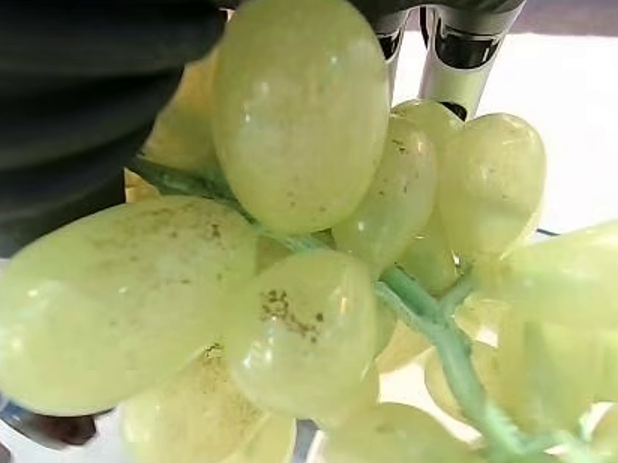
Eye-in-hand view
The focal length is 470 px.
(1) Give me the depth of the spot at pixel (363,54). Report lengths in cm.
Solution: about 7.1 cm
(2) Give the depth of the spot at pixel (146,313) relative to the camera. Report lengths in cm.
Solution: about 6.5 cm
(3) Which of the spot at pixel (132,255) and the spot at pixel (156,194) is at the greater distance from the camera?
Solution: the spot at pixel (156,194)
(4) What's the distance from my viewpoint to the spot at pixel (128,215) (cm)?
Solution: about 6.8 cm
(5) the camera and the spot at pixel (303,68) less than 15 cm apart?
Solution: yes
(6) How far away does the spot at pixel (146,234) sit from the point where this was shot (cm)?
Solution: about 6.7 cm
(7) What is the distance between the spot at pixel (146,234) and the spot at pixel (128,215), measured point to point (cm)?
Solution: about 0.4 cm
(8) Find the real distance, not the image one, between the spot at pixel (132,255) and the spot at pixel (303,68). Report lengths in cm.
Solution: about 3.5 cm
